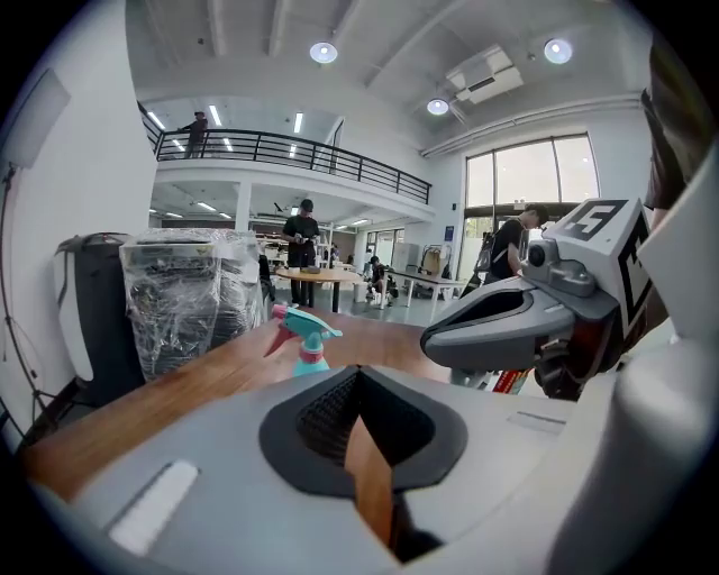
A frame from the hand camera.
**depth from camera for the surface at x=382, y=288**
3.06m.

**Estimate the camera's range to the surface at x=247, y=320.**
0.60m.

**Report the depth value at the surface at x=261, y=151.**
2.74m.

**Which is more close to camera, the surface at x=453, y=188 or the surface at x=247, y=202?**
The surface at x=247, y=202.

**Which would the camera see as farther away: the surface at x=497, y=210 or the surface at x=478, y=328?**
The surface at x=497, y=210.

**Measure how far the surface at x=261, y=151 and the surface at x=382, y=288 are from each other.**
3.80m.

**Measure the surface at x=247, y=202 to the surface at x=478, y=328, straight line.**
3.92m.

